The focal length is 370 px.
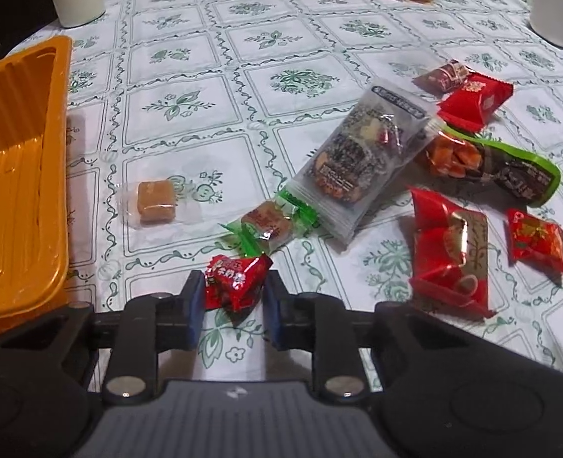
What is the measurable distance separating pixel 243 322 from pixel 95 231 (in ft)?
0.333

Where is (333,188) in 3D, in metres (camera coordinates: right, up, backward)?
(0.025, 0.020, -0.182)

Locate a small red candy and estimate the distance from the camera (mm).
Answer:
(236, 278), 151 mm

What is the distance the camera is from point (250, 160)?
226 millimetres

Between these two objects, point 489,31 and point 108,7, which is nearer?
point 489,31

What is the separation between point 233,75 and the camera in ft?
0.940

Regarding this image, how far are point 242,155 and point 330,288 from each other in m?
0.102

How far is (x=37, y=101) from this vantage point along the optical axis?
0.222 metres

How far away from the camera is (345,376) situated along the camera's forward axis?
0.223 ft

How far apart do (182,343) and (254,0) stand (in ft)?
1.393

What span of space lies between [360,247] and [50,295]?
0.144 meters

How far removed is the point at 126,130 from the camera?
24.4 centimetres

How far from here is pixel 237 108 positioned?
25.7cm

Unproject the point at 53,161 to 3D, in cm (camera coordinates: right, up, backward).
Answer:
(-9.7, 2.7, -13.7)

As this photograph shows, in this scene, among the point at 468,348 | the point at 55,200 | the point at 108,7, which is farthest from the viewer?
the point at 108,7

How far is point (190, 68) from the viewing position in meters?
0.294

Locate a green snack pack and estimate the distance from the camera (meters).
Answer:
[492,167], 0.185 meters

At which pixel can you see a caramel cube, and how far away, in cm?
(155,196), 19.5 cm

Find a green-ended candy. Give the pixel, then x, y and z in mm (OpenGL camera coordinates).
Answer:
(270,224), at (-5, 2, -183)

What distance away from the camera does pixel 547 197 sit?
176 mm

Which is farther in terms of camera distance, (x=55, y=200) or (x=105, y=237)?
(x=105, y=237)

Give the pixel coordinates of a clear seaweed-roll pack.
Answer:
(361, 159)
